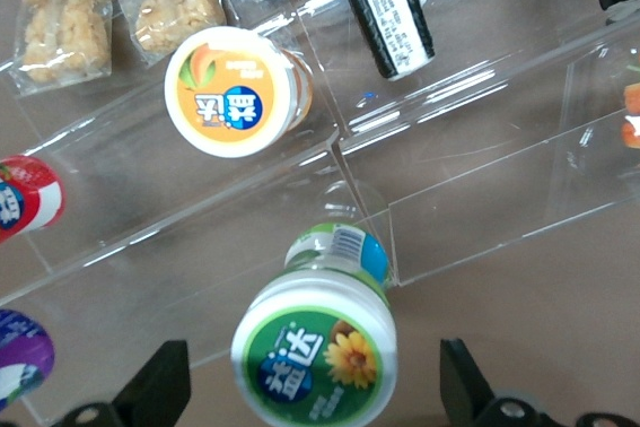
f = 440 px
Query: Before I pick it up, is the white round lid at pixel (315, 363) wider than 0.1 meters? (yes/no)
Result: no
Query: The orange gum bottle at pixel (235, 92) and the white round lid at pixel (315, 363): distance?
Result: 0.112 meters
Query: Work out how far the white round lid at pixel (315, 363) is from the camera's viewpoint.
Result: 0.139 meters
